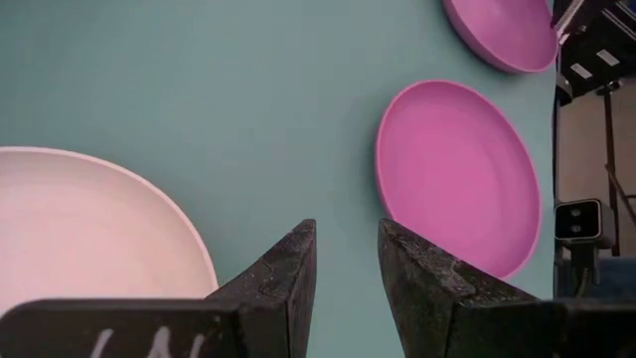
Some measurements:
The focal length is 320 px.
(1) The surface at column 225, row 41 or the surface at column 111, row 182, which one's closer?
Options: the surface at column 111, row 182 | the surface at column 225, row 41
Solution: the surface at column 111, row 182
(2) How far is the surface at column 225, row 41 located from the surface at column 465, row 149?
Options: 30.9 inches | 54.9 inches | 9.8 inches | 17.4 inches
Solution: 9.8 inches
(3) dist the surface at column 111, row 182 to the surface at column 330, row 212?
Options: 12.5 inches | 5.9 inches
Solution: 5.9 inches
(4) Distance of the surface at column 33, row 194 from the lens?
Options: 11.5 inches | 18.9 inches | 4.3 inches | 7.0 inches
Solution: 7.0 inches
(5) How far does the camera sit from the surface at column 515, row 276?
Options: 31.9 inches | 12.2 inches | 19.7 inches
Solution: 12.2 inches
